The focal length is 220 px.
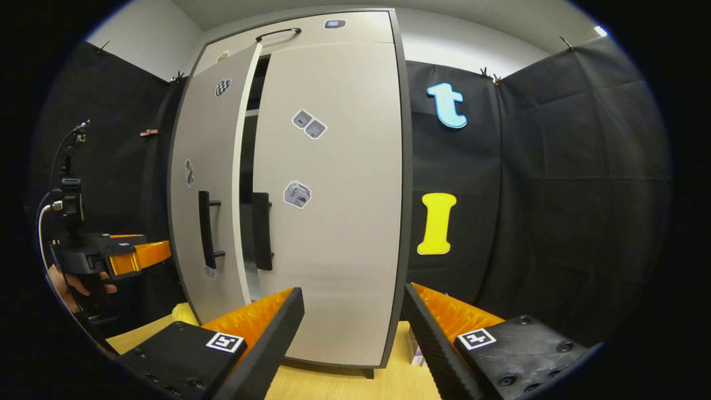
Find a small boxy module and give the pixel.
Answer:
[70, 195]

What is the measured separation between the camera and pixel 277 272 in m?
0.340

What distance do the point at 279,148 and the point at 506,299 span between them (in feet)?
3.826

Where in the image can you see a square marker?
[477,339]

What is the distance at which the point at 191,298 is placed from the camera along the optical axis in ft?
1.150

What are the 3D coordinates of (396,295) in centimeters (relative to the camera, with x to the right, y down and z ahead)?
(7.2, 18.8, 34.2)

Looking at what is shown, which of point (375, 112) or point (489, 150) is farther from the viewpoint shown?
point (489, 150)

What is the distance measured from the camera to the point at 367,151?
0.324 meters

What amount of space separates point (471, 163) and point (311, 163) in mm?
873

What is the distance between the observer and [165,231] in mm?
620

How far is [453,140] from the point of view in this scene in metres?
0.923

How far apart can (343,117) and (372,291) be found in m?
0.328

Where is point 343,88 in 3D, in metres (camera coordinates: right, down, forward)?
(-0.018, -0.208, 0.318)

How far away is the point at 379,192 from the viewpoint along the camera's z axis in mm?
329

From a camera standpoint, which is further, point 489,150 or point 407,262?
point 489,150

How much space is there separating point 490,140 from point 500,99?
12.30 inches

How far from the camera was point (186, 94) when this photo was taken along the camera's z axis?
317 millimetres

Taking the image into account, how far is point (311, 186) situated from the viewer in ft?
1.079
